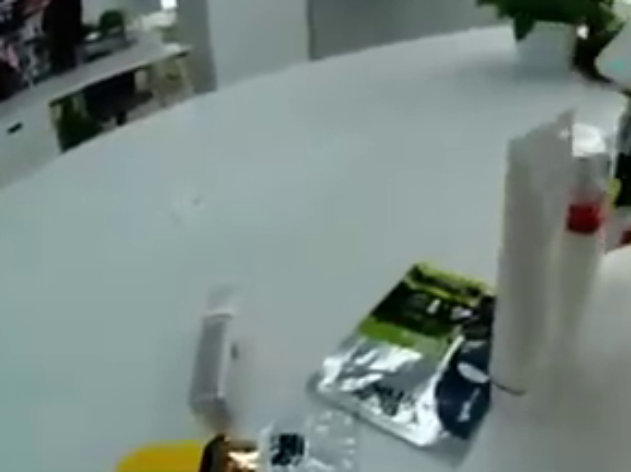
### the depth at the surface at [518, 407], in centimeters? Round it.
roughly 26cm

### the depth at the surface at [129, 438], in centimeters? Round it.
roughly 30cm

### the depth at the surface at [196, 307], in centimeters? Round it.
roughly 41cm

### the depth at the surface at [331, 20], in centimeters? Round it.
roughly 319cm

### the depth at the surface at [414, 144], in centimeters? Round it.
roughly 63cm

### the depth at the surface at [99, 370], in centimeters? Round it.
roughly 36cm

### Say how far the surface at [129, 438] is from the surface at [196, 307]. Use centimeters. Round it.
roughly 14cm

